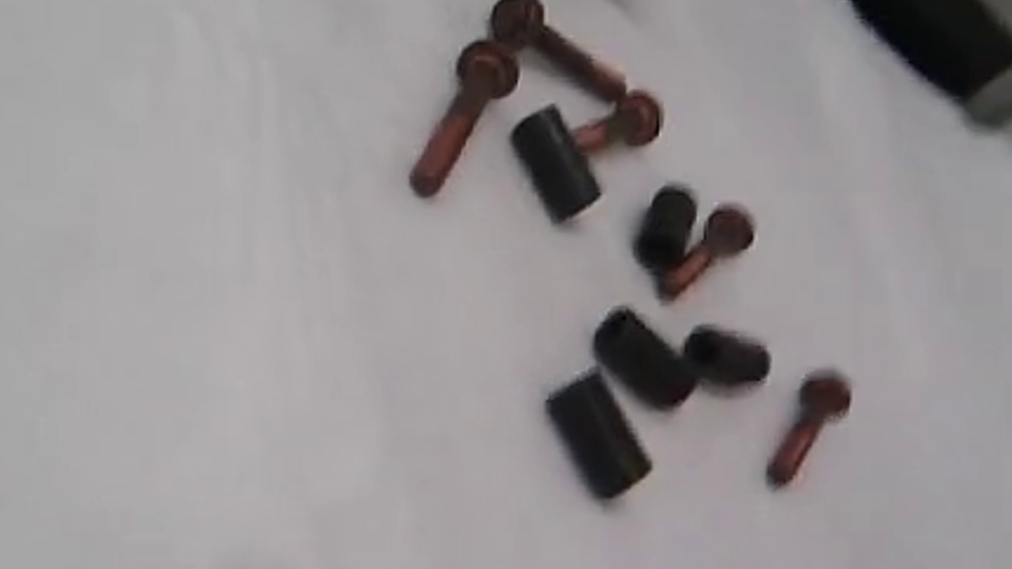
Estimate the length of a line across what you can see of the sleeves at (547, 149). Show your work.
True size ≈ 3.7 cm
Edges: (528, 115), (581, 212)
Size in the image = sqrt((581 - 528)^2 + (212 - 115)^2) = 111 px
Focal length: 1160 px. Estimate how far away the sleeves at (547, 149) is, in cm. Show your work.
Distance = focal length * true size / size in the image = 1160 * 3.7 / 111 = 38.7 cm
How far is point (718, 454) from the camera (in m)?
0.400
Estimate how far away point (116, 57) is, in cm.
27.6
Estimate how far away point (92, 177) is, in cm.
25.3
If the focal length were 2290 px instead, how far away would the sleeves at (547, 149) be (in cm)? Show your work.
Distance = focal length * true size / size in the image = 2290 * 3.7 / 111 = 76.3 cm
